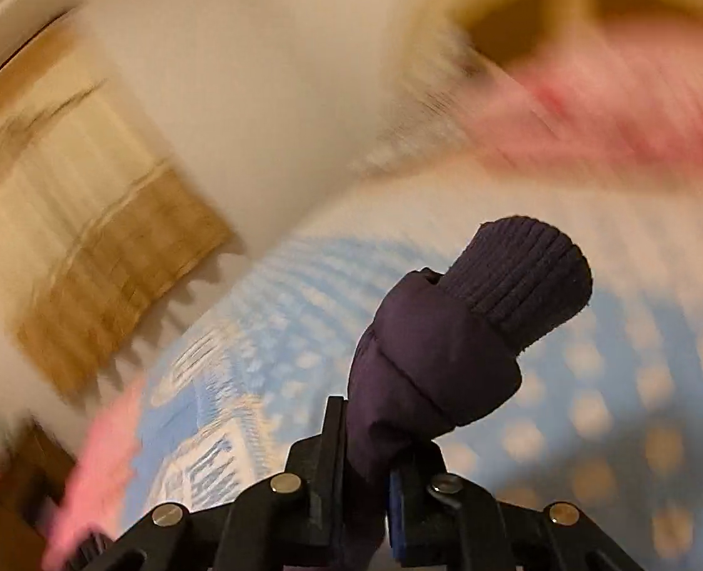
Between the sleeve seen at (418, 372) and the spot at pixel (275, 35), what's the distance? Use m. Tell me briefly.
approx 2.199 meters
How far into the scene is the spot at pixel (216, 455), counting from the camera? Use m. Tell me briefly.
The spot at pixel (216, 455) sits about 0.501 meters away.
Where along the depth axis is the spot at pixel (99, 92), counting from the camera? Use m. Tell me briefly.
Approximately 1.500 meters.
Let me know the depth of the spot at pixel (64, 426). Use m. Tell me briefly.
Around 1.742 meters.
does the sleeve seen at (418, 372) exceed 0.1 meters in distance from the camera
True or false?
false
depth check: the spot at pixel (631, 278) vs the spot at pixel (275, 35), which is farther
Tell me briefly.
The spot at pixel (275, 35) is further.
